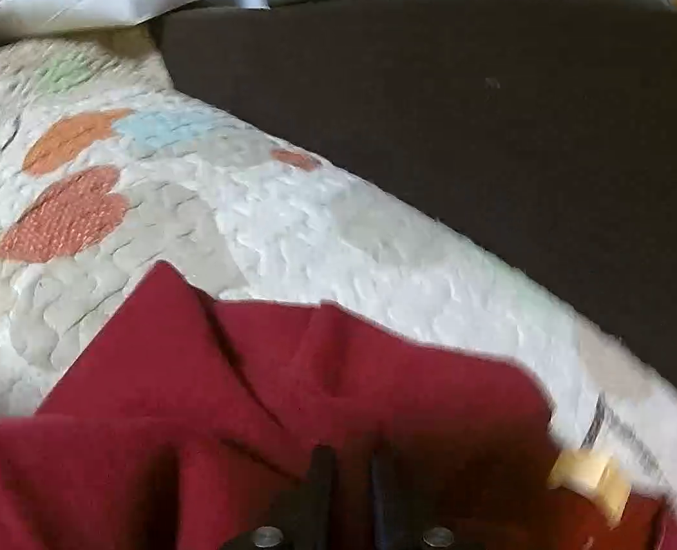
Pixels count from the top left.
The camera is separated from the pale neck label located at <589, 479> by 12.3 centimetres.
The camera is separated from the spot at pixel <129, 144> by 25.6 centimetres.
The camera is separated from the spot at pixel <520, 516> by 11.4 centimetres.
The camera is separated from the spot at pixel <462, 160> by 26.5 centimetres.
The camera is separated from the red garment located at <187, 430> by 11.2 centimetres.
